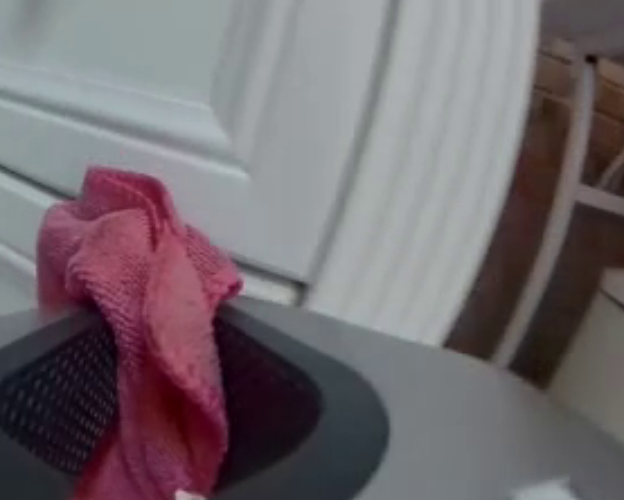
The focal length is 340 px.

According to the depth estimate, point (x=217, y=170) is 4.6 inches from the camera.
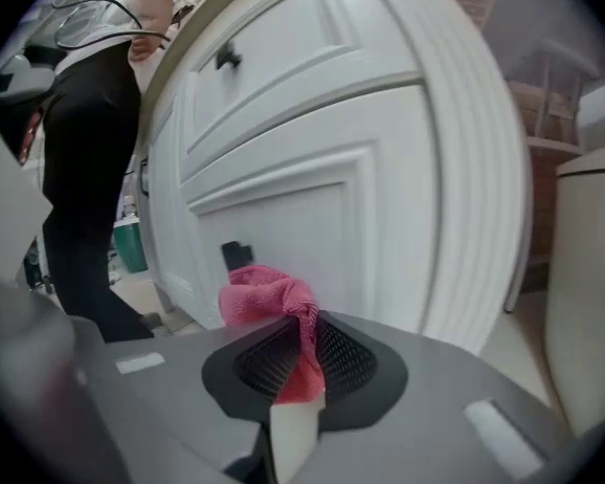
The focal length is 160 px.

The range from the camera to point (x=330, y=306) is 4.8 inches.
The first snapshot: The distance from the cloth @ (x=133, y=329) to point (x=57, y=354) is 1.0 inches.
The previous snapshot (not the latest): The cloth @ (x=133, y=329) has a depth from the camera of 3.6 inches.
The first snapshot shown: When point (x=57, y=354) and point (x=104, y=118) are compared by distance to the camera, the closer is point (x=57, y=354).
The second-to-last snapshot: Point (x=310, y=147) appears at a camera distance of 4.5 inches.
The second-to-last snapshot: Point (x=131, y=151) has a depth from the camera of 4.5 inches.
